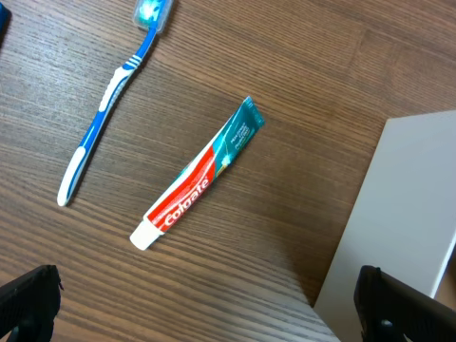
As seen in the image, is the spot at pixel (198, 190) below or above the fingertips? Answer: above
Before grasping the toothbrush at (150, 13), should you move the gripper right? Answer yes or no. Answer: no
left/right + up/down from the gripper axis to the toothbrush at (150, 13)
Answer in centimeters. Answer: left: 4.4 cm; up: 7.8 cm
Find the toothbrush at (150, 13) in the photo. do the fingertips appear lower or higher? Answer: lower
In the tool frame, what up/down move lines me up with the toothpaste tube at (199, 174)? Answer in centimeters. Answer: down: 3.3 cm
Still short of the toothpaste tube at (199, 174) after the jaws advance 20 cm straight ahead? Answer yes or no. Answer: no
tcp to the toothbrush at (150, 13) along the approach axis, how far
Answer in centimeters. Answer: about 18.7 cm
